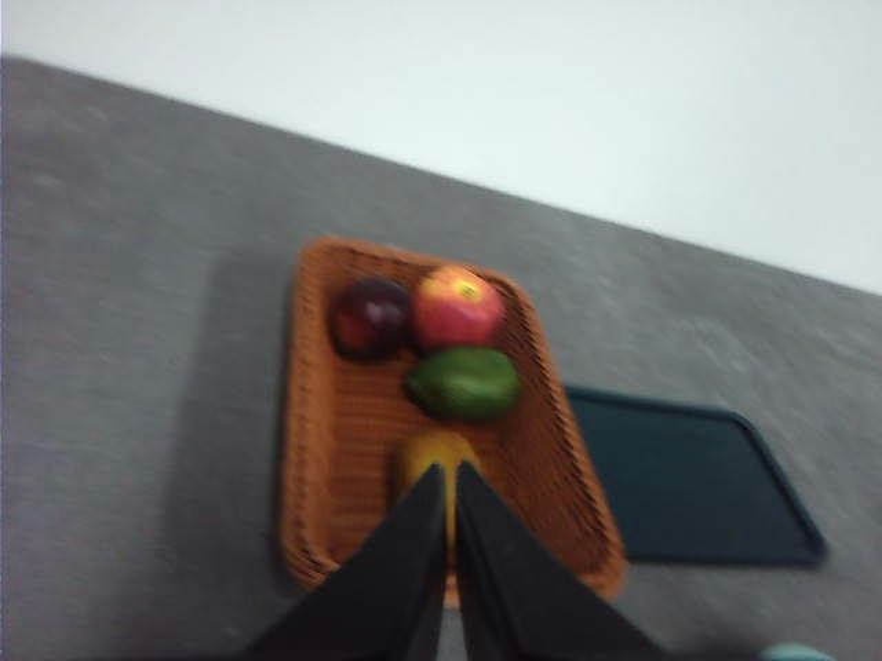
Q1. I need the basket seen at [350, 412] lined up with the gripper without moving the gripper. Should I move it left or right, as it appears in the image?
A1. right

Q2. Is the red fruit seen at [372, 313] within 0.5 m of the gripper fingertips along a straight line? Return a boolean.
A2. true

Q3. Can you tell me whether the green fruit seen at [463, 382] is more than 0.46 m from the gripper's fingertips in a straight line? Return a boolean.
A3. false

